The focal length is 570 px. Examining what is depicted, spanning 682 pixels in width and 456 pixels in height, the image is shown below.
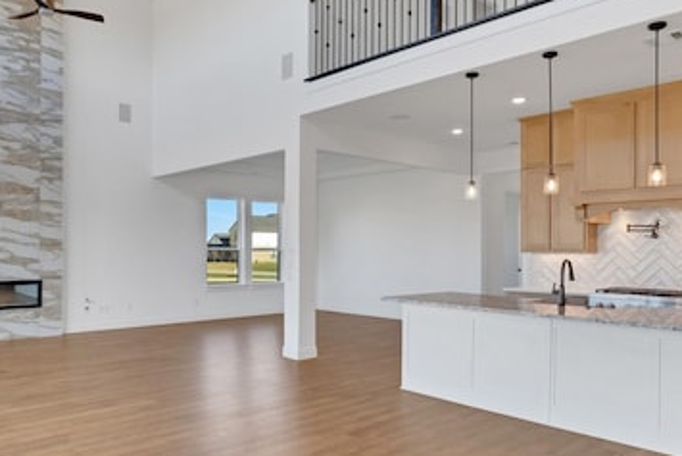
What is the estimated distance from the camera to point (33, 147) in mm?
8179

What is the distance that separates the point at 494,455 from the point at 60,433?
2.96 meters

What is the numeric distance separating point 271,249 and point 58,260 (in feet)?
13.6

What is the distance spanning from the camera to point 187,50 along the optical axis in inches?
341

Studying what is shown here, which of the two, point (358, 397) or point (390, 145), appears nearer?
point (358, 397)

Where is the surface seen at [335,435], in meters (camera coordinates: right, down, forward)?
(-0.05, 1.45, 3.96)

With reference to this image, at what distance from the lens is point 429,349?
203 inches

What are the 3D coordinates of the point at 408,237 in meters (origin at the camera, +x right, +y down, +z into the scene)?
(1.19, 0.19, 10.52)

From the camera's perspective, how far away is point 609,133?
19.3ft

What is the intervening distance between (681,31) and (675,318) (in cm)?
199

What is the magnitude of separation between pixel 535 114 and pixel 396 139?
176 cm

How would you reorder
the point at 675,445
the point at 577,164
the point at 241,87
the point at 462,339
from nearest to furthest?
the point at 675,445 < the point at 462,339 < the point at 577,164 < the point at 241,87

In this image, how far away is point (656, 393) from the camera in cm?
389

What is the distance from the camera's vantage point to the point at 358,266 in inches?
446

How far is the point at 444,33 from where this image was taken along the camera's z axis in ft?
16.9

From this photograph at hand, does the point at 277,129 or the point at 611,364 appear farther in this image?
the point at 277,129

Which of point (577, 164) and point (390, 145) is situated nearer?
point (577, 164)

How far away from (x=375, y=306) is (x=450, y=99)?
5724 mm

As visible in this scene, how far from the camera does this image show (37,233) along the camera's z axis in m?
8.14

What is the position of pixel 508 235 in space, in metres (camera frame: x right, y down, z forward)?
(3.04, 0.16, 10.79)

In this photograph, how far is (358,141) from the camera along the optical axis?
7287 mm

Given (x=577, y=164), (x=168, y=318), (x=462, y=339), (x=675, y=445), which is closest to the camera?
(x=675, y=445)

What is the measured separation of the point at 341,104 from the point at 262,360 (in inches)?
118
